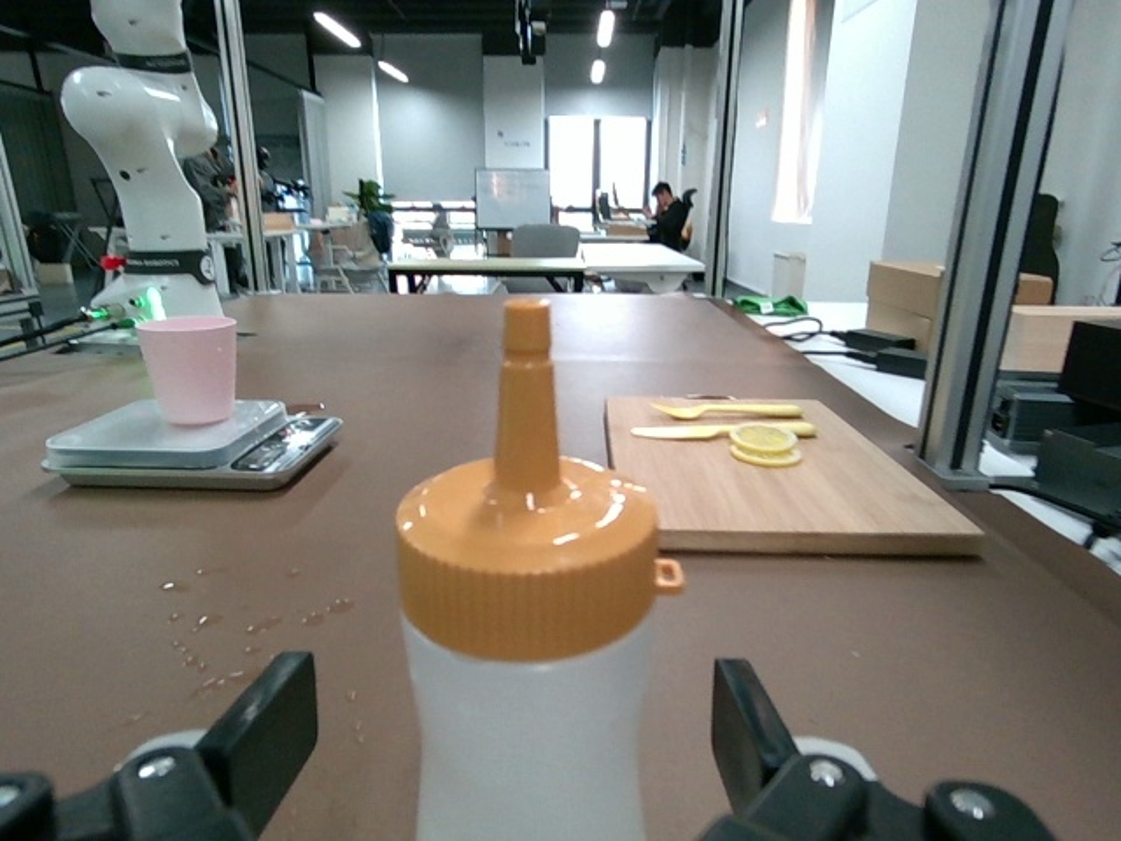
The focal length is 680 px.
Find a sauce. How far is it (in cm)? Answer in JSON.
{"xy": [522, 650], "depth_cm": 11.9}
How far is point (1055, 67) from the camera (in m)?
0.475
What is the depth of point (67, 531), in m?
0.468
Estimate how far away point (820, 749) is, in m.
0.277
